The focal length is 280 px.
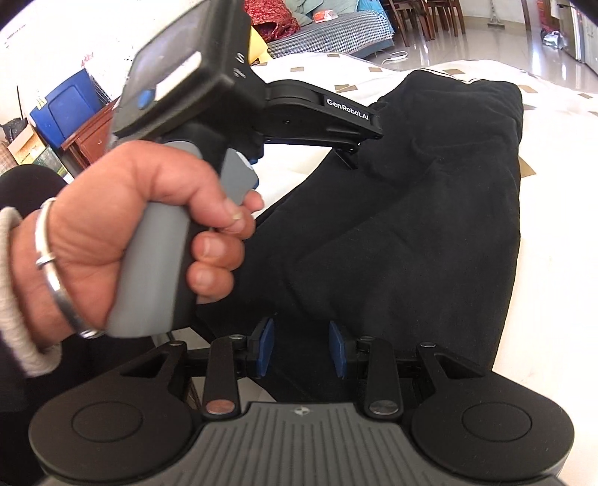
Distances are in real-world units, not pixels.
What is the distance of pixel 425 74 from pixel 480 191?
0.267 meters

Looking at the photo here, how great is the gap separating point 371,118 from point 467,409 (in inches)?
7.02

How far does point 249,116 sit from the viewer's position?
133 millimetres

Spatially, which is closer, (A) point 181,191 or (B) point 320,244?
(A) point 181,191

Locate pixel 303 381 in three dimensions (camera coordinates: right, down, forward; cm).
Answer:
(0.2, 7.3, 15.5)

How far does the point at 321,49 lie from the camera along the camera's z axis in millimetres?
1173

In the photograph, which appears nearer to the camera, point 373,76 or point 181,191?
point 181,191

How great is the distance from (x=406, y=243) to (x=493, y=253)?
6.5 centimetres

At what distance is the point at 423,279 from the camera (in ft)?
0.546

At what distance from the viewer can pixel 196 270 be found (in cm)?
12.1

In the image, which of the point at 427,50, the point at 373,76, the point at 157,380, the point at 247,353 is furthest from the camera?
the point at 427,50

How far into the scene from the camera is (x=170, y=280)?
0.368 feet

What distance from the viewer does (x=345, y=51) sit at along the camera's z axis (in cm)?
130.9

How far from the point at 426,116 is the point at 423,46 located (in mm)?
2316

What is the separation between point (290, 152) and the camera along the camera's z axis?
36.0 cm

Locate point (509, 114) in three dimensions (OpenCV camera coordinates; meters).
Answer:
(0.231, -0.161, 0.211)

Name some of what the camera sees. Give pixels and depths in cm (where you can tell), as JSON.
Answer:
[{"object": "wooden cabinet", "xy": [93, 135], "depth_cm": 66.3}, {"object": "blue box", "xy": [71, 108]}, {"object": "trousers", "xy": [422, 239], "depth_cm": 18.6}]

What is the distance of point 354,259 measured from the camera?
19.8cm
